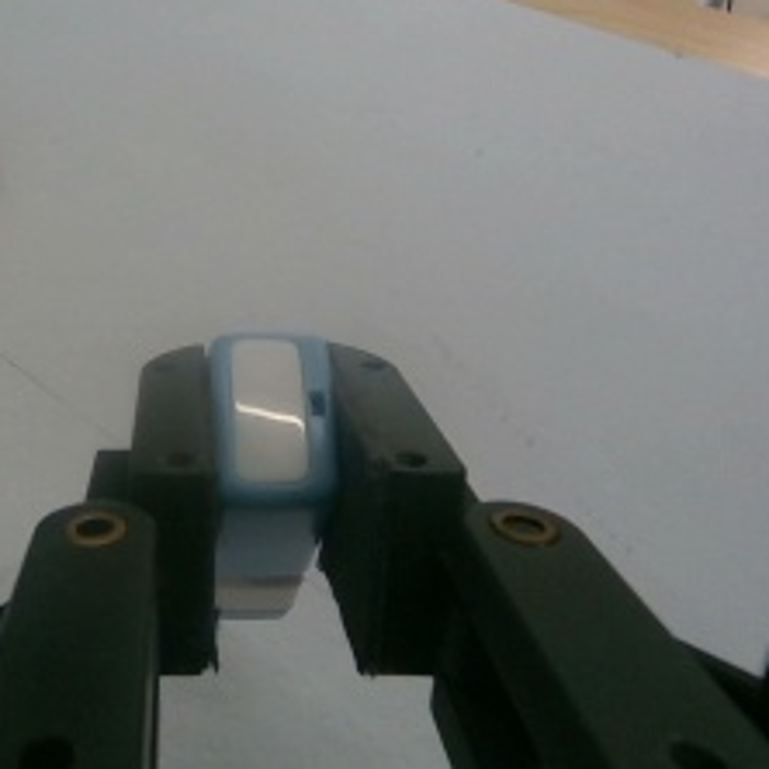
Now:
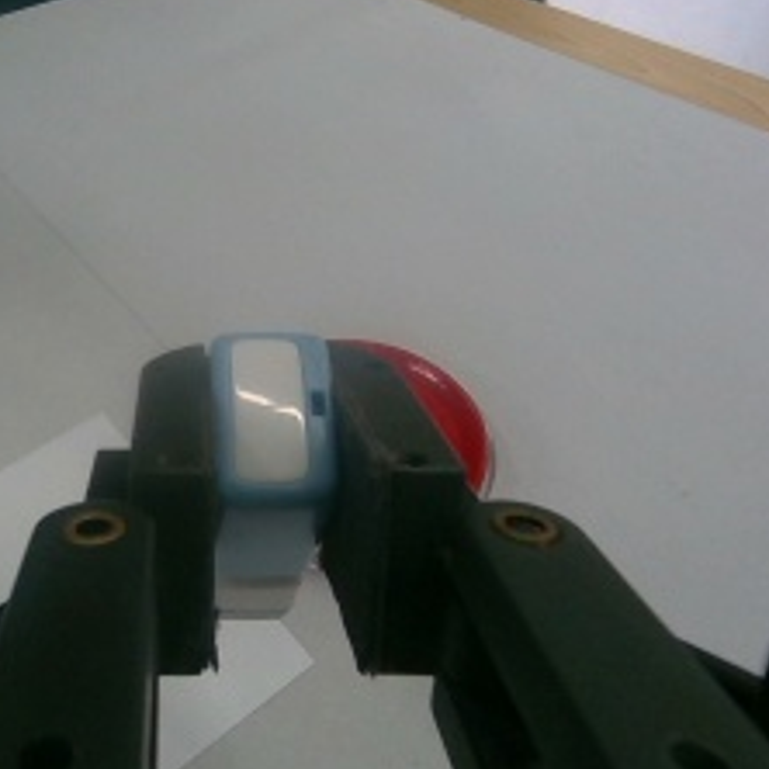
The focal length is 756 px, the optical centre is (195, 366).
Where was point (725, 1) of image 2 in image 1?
out of view
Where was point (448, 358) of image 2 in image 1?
out of view
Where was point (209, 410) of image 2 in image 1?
on the gripper
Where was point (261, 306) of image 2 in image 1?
out of view
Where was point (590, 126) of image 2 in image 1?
out of view
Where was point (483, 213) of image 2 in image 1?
[25, 10]
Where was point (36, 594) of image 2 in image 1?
on the gripper
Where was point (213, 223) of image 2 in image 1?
out of view
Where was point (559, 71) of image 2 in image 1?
out of view
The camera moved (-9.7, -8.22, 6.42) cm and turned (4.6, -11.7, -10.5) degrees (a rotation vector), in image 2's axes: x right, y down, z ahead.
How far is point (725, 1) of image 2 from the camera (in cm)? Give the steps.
Same point in image 1: out of view, so can't triangulate
Depth by eye: about 134.1 cm
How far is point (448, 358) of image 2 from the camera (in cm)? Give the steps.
Same point in image 1: out of view, so can't triangulate
Depth by eye: about 25.9 cm
